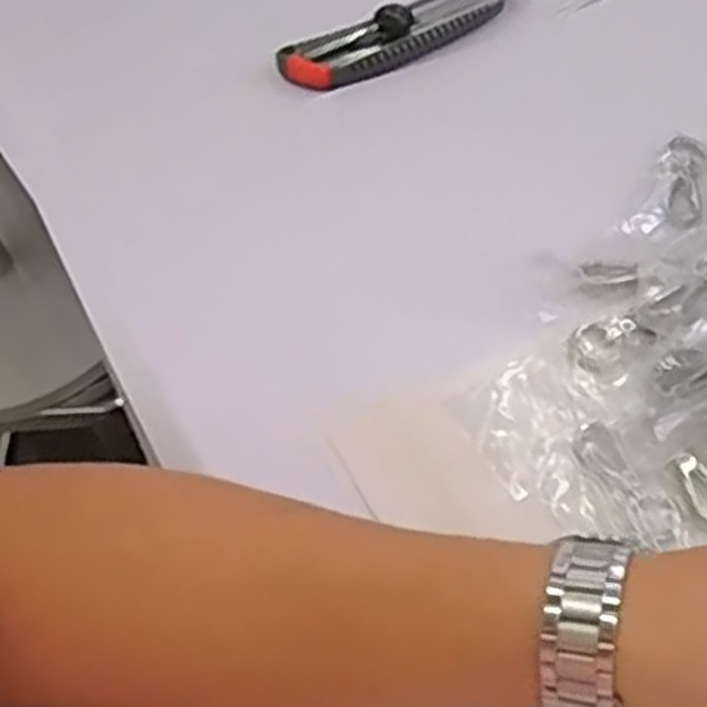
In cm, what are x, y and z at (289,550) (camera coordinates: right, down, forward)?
(-2.0, 6.2, 30.1)

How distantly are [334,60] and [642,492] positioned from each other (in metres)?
0.290

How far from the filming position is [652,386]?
1.273ft

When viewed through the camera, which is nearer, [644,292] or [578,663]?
[578,663]

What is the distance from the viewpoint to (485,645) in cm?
27.9

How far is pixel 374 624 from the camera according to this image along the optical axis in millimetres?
278

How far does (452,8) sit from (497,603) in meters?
0.375

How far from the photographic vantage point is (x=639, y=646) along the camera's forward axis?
9.78 inches

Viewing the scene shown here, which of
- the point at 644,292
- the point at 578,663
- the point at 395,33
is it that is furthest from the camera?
the point at 395,33

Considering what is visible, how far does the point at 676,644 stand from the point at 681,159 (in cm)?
30.5

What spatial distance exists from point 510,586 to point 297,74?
34.3cm

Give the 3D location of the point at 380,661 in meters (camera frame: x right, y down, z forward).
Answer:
(0.008, 0.092, 0.282)

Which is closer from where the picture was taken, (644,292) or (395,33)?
(644,292)

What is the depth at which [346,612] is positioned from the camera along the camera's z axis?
10.94 inches

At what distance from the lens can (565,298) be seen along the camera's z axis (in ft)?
1.411

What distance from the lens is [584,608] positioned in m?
0.255

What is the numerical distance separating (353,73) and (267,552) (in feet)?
1.015

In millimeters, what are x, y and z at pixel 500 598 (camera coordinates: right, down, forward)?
(43, 72, 278)

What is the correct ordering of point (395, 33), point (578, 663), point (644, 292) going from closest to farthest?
point (578, 663), point (644, 292), point (395, 33)

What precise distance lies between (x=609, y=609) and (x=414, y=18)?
1.231 feet

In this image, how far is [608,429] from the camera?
1.279 ft

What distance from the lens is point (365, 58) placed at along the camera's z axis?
0.522 metres
